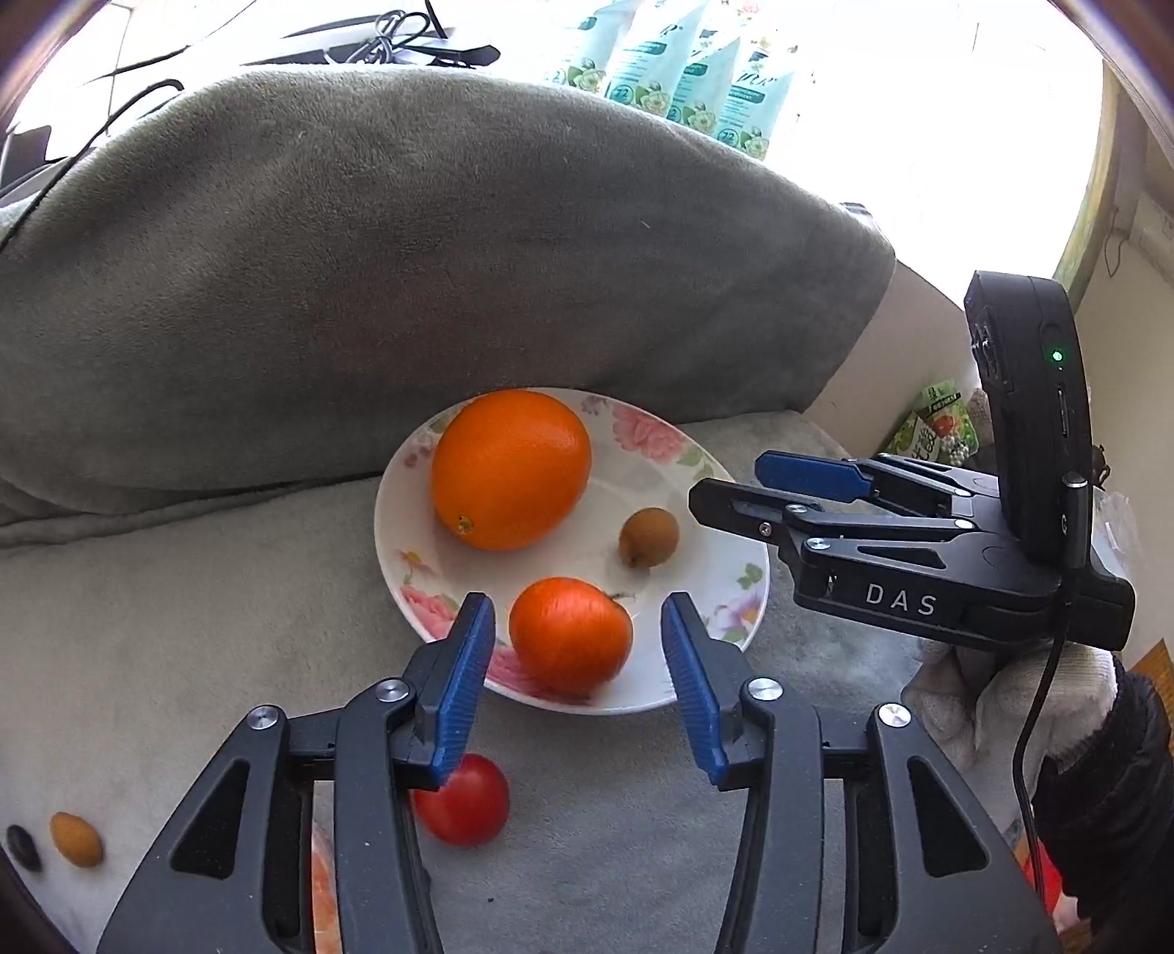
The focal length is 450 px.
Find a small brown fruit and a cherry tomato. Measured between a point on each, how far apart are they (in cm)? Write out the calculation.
Small brown fruit: pixel (650, 538), depth ≈ 20.4 cm
Cherry tomato: pixel (467, 813), depth ≈ 10.8 cm
Gap across the image ≈ 10.1 cm
Depth gap = 20.4 - 10.8 = 9.6 cm
Distance = √(gap across the image² + depth gap²) = √(10.1² + 9.6²) = 13.9 cm
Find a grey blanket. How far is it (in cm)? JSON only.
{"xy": [303, 260], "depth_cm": 12.0}
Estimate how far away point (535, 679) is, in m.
0.14
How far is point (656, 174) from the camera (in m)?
0.17
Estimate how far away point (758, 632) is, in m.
0.21
